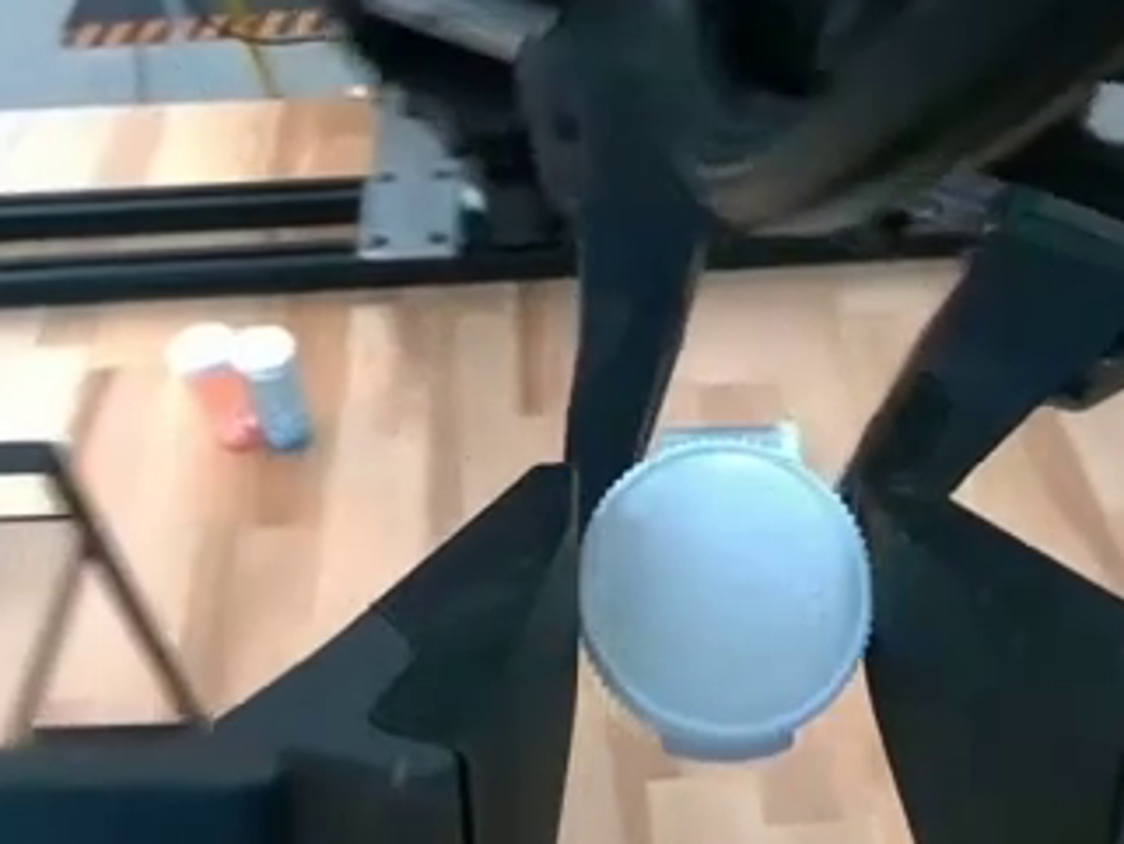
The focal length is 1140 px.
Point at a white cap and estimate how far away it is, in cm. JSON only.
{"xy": [726, 565], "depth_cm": 9.7}
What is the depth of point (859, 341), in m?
0.588
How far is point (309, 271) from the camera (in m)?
0.606
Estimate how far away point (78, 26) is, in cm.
233.0
